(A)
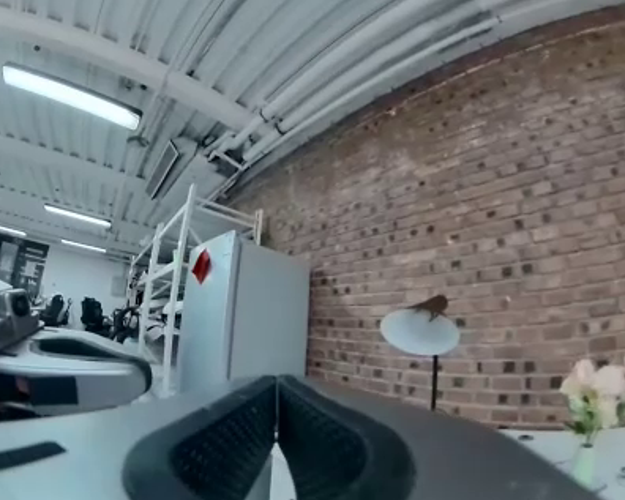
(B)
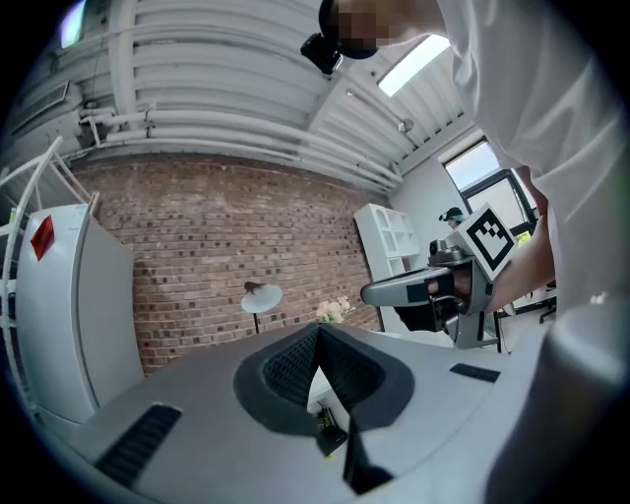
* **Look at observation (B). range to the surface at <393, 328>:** 1.50 m
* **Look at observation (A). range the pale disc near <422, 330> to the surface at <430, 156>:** 0.98 m
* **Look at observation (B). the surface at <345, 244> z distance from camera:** 1.70 m
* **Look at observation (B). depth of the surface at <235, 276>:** 0.99 m
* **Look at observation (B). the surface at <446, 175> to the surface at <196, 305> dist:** 3.54 m
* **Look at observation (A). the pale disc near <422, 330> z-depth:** 0.43 m
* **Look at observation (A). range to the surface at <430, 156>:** 1.10 m
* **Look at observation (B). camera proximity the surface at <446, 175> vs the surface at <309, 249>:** the surface at <309, 249>
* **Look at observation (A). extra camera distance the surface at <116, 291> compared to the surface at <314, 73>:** 2.72 m
